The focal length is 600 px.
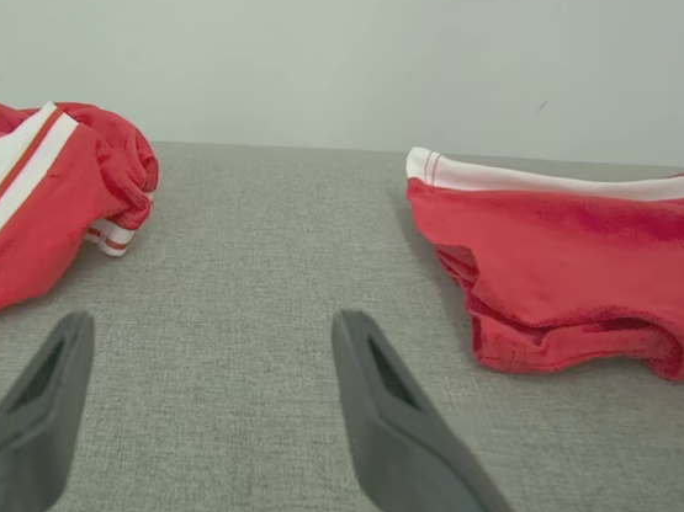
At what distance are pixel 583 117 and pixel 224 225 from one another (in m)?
0.467

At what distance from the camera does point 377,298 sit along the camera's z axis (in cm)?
27.8

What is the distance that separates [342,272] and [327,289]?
0.017 m

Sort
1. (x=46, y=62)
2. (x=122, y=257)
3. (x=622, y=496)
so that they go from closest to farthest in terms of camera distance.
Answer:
(x=622, y=496) < (x=122, y=257) < (x=46, y=62)

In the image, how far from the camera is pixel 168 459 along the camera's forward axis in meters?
0.191

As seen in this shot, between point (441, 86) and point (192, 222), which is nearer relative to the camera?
point (192, 222)

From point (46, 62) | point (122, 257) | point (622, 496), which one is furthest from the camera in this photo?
point (46, 62)

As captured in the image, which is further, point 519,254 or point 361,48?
point 361,48

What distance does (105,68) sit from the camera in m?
0.568

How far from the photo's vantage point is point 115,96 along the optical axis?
0.579 meters

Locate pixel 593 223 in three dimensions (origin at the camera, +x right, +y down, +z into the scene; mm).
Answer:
(118, -15, 323)

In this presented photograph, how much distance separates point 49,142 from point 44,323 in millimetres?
78

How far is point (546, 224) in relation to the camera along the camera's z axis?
326 mm

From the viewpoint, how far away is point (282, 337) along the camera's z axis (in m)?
0.247

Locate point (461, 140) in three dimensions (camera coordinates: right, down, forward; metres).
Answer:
(0.114, -0.114, 0.655)

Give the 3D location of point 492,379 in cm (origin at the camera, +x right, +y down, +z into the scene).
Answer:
(5.6, 4.8, 24.5)

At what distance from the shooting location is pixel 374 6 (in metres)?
0.587

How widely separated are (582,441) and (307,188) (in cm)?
21.0

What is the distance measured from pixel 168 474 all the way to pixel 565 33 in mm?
579

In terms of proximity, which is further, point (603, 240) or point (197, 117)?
point (197, 117)

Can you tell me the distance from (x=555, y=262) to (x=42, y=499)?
0.830 ft

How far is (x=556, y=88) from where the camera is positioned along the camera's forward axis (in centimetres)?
64.7

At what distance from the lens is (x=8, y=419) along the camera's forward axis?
0.238ft
